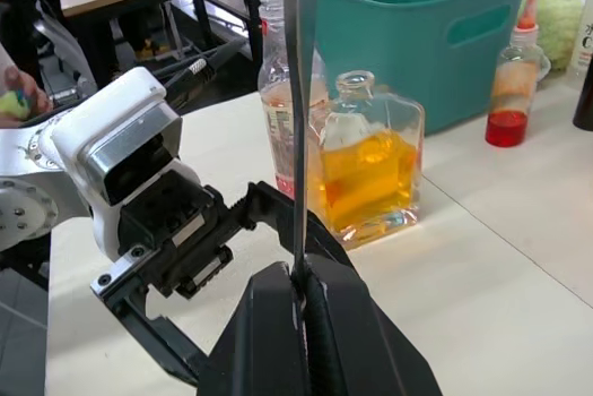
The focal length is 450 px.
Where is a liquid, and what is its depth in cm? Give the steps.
Pixel: (369, 175)
Endpoints: (326, 202), (420, 170)
Span in the image = sqrt((420 - 326)^2 + (202 - 170)^2) = 99 px
Actual span: about 8.6 cm
Distance = focal length * actual span / span in the image = 450 * 8.6 / 99 = 39.1 cm
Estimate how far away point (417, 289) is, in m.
0.350
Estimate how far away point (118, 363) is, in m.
0.343
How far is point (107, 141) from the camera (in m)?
0.169
